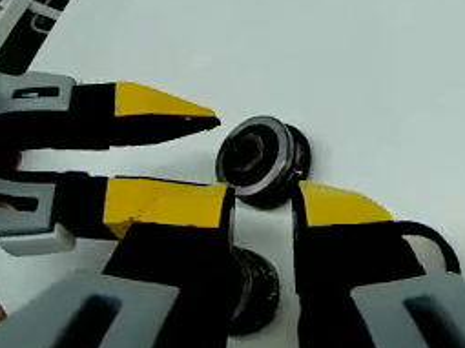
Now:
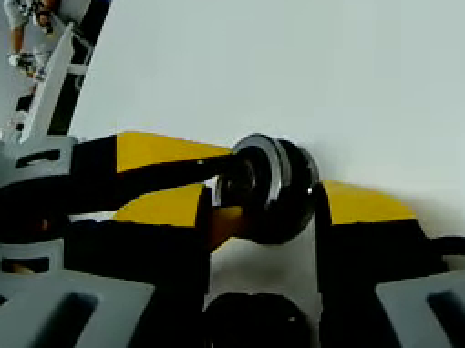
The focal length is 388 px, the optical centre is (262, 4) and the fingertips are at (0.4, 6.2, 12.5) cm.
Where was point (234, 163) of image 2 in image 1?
[241, 136]
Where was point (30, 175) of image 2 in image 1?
[26, 107]
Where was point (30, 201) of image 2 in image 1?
[21, 131]
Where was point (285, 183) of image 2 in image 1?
[288, 161]
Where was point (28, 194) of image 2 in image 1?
[21, 124]
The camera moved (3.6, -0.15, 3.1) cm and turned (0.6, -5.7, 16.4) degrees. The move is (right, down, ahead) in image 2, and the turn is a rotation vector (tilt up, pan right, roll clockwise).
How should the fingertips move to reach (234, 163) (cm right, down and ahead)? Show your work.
In image 1: (241, 136)
Lens distortion: significant, but it mostly cancels in the depth
Corrected for the turn = (241, 136) rotated by (-0.6, 5.7, -16.4) degrees = (318, 136)
Shift in x = 318 - 234 = 84 px
Pixels from centre = 318 - 262 = 56 px
Depth = (focal length * move right - pixels from centre * move ahead) / shift = (388 * 3.6 - 56 * 3.1) / 84 = (1396.8 - 173.6) / 84 = 1223.2 / 84 = 14.6 cm
Right of the camera: about -1.1 cm
Down from the camera: about 6.3 cm
From the fingertips = (right, down, depth) - fingertips = (-1.1, 6.3, 14.6) - (0.4, 6.2, 12.5) = (-1.5, 0.1, 2.1) cm
Between the fingers? no
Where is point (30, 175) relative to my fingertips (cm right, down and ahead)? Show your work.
In image 1: (26, 107)
Lens distortion: too large to triangulate
Estimated depth: about 13.3 cm
Right of the camera: about -10.0 cm
Down from the camera: about 7.4 cm
From the fingertips = (right, down, depth) - fingertips = (-10.0, 7.4, 13.3) - (0.4, 6.2, 12.5) = (-10.4, 1.2, 0.8) cm
Between the fingers? no
